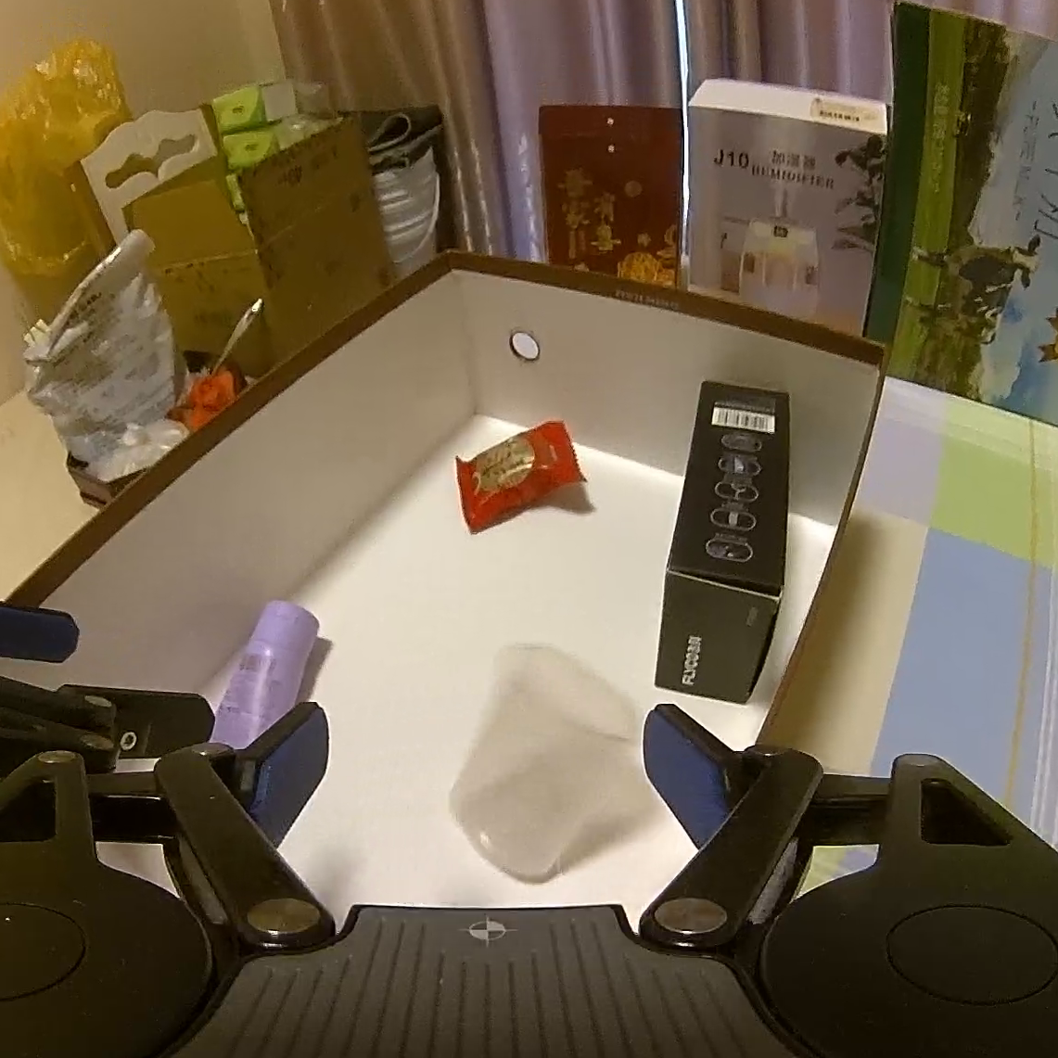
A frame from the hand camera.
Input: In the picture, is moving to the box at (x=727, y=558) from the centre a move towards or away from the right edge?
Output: towards
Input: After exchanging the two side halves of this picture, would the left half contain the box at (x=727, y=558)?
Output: yes
